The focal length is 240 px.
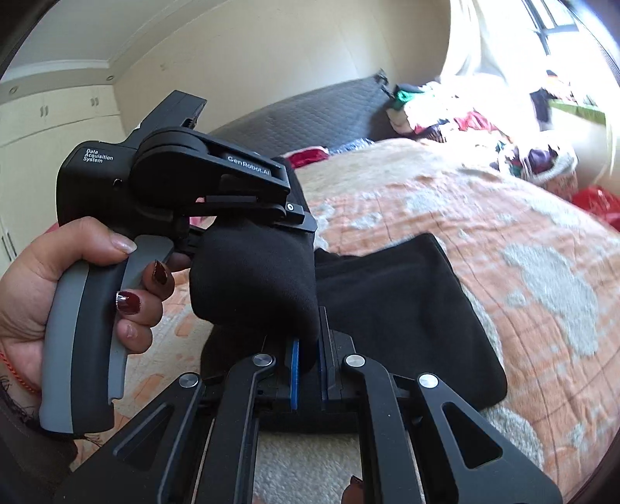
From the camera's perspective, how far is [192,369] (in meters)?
0.238

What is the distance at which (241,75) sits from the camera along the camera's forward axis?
1828 millimetres

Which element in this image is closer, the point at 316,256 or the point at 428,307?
the point at 428,307

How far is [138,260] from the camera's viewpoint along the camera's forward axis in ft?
0.331

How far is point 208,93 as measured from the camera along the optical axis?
192.5 centimetres

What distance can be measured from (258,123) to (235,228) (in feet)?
7.170

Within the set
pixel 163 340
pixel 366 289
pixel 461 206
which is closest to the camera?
pixel 366 289

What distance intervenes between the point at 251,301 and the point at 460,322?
163mm

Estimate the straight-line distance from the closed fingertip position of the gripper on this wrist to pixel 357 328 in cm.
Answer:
9.7

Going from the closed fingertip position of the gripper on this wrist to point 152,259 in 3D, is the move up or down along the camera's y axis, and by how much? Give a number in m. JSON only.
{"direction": "up", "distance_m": 0.034}

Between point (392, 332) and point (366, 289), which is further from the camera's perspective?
point (366, 289)

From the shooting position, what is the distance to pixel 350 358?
0.251 feet

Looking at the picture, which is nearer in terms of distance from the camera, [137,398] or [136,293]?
[136,293]

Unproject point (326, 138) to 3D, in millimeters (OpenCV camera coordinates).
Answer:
(160, -979, 1851)

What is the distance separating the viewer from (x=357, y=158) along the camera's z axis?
120.0cm

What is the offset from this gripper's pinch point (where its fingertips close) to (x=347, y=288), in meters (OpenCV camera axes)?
(0.043, 0.002, 0.134)

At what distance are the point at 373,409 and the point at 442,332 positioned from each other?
5.64 inches

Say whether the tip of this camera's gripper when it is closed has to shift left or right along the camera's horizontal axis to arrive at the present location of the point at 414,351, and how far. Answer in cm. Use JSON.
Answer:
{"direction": "right", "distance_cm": 8.2}

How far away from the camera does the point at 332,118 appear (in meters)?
1.787

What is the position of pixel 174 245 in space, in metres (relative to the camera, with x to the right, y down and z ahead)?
(-0.077, -0.005, 0.122)

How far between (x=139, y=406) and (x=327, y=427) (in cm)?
23.4

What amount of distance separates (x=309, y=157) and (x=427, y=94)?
1033mm

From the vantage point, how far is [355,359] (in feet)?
0.248

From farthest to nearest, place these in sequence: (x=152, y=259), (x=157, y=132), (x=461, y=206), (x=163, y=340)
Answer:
(x=461, y=206), (x=163, y=340), (x=152, y=259), (x=157, y=132)

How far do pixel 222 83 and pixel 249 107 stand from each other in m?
0.447

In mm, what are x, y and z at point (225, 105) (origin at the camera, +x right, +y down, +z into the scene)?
(-846, -1522, 1985)

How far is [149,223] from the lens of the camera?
10.2cm
